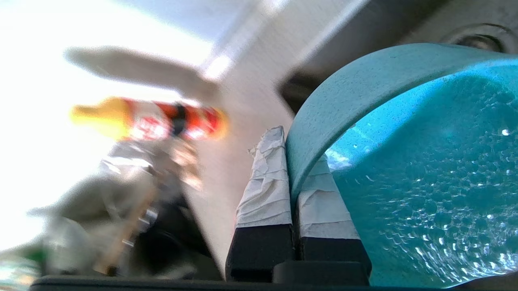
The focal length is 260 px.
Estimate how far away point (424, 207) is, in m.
0.171
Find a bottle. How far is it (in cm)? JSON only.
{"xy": [126, 119], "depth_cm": 31.5}
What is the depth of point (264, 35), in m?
0.432
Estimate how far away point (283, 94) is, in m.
0.421
